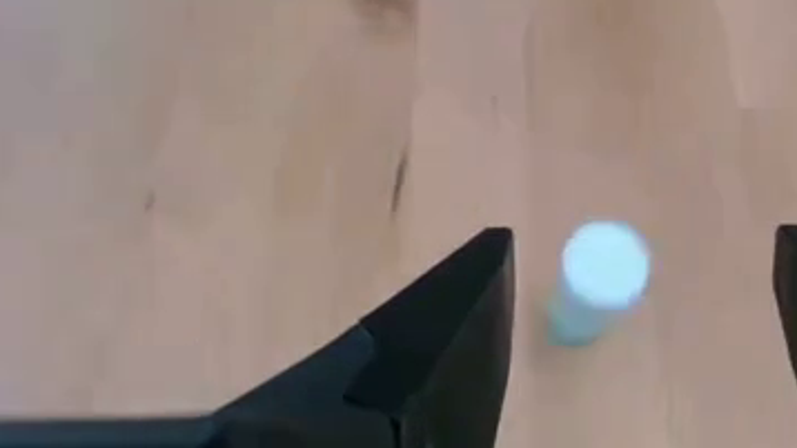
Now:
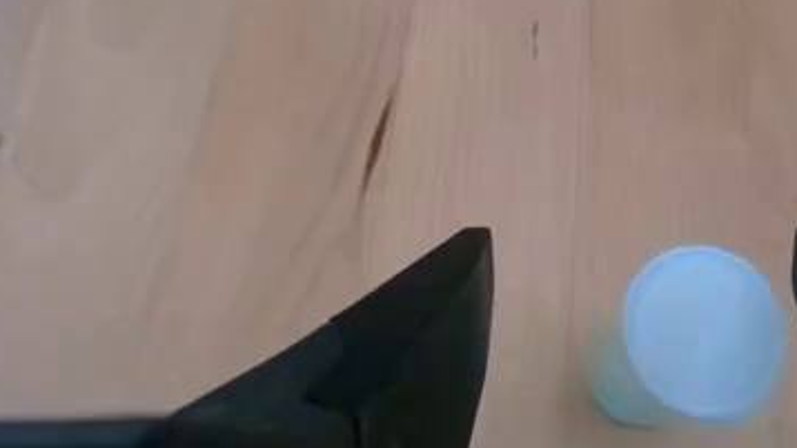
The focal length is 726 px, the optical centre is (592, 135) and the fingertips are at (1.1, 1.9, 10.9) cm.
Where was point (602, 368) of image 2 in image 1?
[554, 311]
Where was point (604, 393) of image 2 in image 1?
[558, 328]
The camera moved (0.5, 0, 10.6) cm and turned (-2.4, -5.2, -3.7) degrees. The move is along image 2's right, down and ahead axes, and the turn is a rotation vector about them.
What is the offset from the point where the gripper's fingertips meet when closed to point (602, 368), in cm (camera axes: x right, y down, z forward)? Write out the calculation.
Same point in image 1: (554, 311)
Lens distortion: small
With the camera's turn undone = (554, 311) rotated by (2.4, 5.2, 3.7) degrees = (610, 278)
Shift in y = 278 - 368 = -90 px
Pixels from centre = 278 - 135 = 143 px
Depth = (focal length * move down - pixels from centre * move ahead) / shift = (726 * 0 - 143 * 10.6) / (-90) = (0 - 1515.8) / (-90) = -1515.8 / (-90) = 16.8 cm
Right of the camera = (x - centre x) * depth / focal length = (602 - 592) * 16.8 / 726 = 0.2 cm
Down from the camera = (y - centre y) * depth / focal length = (368 - 135) * 16.8 / 726 = 5.4 cm
Offset = (right, down, depth) - fingertips = (0.2, 5.4, 16.8) - (1.1, 1.9, 10.9) = (-0.9, 3.5, 5.9) cm
If I closed now, would that point be between the fingertips? no
